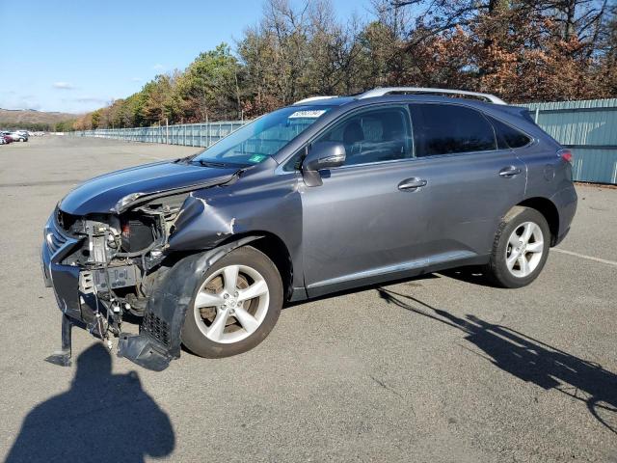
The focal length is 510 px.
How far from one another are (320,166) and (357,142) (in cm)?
63

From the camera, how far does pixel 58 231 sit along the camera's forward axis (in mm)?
3803

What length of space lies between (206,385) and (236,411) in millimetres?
365

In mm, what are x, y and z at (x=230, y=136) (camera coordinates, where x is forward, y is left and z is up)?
(5098, 780, 954)

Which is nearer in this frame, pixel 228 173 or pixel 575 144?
pixel 228 173

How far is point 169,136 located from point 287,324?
47820 millimetres

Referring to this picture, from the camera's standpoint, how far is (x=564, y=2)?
2164cm

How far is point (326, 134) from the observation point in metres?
3.99

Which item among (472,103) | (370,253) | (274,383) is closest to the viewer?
(274,383)

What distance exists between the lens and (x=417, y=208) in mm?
4184

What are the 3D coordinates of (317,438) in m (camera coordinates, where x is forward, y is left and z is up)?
(2.70, -0.05, -1.10)

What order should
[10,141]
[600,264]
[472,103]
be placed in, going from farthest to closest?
[10,141]
[600,264]
[472,103]

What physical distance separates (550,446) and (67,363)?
2996mm

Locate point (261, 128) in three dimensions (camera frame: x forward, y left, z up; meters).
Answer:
(4.70, 0.43, 0.95)

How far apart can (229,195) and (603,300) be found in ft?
11.9

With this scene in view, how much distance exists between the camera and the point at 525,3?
21.5 m

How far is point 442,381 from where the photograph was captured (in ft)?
10.7

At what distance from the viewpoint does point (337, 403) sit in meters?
3.02

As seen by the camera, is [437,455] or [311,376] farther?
[311,376]

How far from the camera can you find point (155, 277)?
3480 millimetres

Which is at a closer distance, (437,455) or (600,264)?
(437,455)

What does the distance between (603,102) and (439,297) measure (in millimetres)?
10953

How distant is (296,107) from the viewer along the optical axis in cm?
469
